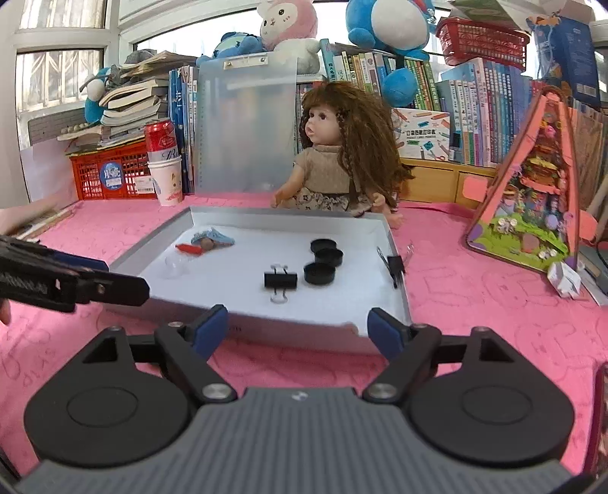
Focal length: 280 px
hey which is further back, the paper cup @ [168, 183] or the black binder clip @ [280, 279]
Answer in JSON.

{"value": "paper cup"}

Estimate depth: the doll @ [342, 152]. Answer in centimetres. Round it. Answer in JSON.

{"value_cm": 43}

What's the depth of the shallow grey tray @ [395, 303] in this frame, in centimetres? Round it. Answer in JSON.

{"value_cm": 25}

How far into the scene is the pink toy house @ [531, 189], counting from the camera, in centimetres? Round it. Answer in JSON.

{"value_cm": 28}

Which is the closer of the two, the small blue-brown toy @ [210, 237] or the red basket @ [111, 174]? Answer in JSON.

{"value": "small blue-brown toy"}

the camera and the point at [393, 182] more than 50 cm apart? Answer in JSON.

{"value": false}

